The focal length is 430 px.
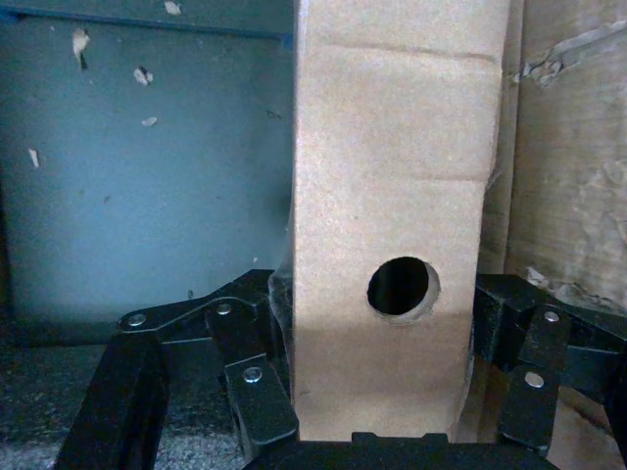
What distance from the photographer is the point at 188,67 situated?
0.237 metres

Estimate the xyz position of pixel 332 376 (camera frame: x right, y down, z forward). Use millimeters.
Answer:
(6, 40, 119)

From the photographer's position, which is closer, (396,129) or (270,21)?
(396,129)

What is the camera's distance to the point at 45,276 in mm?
260

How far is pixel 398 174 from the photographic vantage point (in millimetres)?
112

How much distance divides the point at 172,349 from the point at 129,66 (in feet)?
0.609

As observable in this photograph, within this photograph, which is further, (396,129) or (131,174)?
(131,174)

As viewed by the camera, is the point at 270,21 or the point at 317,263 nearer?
the point at 317,263

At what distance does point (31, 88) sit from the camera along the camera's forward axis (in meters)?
0.236

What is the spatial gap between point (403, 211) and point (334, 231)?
0.063 ft

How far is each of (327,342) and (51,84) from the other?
0.213 meters

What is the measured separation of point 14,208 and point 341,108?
22.3cm

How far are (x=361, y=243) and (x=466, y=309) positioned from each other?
0.038 metres

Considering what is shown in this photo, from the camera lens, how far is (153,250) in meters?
0.261

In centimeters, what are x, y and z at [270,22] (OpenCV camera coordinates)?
(-2.2, -11.2, 22.7)

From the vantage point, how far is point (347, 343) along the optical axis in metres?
0.118

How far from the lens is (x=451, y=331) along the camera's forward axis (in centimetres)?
12.0

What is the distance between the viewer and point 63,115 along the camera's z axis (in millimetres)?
240

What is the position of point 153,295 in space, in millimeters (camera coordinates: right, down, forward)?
(-96, 37, 267)

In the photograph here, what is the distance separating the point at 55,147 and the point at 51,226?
1.76 inches

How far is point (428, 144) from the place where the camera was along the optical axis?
0.366 ft
